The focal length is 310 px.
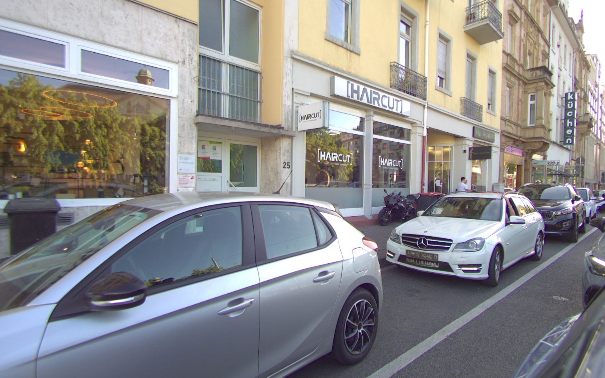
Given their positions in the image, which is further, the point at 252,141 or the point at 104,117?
the point at 104,117

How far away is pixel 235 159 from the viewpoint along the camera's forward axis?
31.0ft

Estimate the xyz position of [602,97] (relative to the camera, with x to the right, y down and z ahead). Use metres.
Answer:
(49.01, -13.57, 50.42)

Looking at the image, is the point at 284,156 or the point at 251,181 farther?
the point at 251,181

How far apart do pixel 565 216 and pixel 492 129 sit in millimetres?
9519

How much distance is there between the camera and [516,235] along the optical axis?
543 cm

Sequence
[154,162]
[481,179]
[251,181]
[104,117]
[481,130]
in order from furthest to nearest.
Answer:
[481,179]
[481,130]
[104,117]
[251,181]
[154,162]

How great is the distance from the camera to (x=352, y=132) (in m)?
9.67

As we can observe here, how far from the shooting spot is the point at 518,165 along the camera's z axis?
20.3 m

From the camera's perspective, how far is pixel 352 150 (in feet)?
33.2

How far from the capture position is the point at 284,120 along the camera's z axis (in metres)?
7.71

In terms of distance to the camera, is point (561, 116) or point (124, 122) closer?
point (124, 122)

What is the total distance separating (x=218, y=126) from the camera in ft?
22.6

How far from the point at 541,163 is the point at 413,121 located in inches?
723

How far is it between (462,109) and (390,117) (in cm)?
560

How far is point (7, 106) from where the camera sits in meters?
11.6

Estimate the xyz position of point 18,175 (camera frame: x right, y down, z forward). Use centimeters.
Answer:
(-825, -27, 923)

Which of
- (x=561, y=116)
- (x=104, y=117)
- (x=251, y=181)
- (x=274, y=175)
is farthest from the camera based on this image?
(x=561, y=116)

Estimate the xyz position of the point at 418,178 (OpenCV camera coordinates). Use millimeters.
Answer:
(4664, -254, 12129)

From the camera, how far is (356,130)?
988 cm

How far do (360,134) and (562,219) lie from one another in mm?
6071

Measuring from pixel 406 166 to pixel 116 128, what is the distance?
10.5 meters

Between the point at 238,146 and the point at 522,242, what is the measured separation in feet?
23.5
